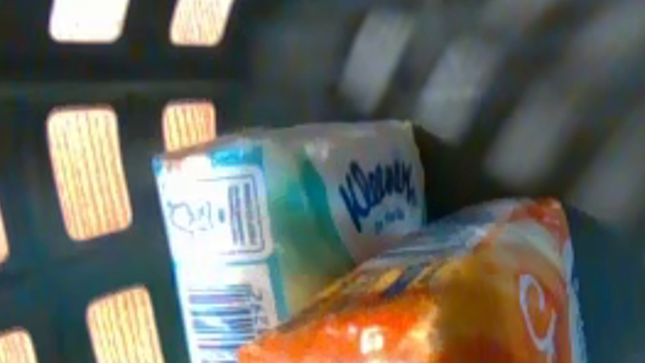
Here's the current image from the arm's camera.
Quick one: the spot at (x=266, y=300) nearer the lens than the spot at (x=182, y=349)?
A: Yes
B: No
A
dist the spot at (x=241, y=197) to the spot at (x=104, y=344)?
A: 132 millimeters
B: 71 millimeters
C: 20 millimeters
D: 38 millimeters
D
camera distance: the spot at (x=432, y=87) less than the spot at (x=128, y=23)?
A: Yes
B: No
B
